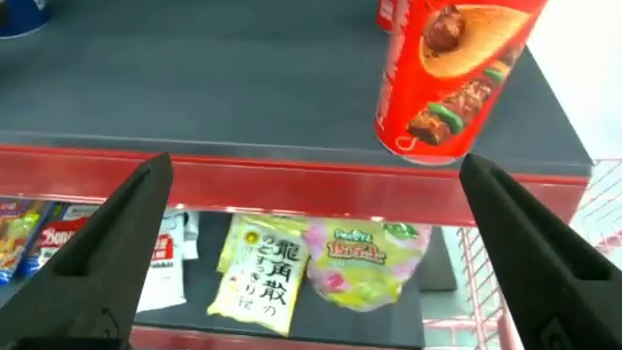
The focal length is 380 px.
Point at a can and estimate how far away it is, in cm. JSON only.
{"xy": [465, 13], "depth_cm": 16.1}
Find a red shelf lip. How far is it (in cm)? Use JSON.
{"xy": [409, 195], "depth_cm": 24.2}
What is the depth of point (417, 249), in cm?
47.6
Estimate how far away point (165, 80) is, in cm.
30.0
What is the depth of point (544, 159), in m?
0.227
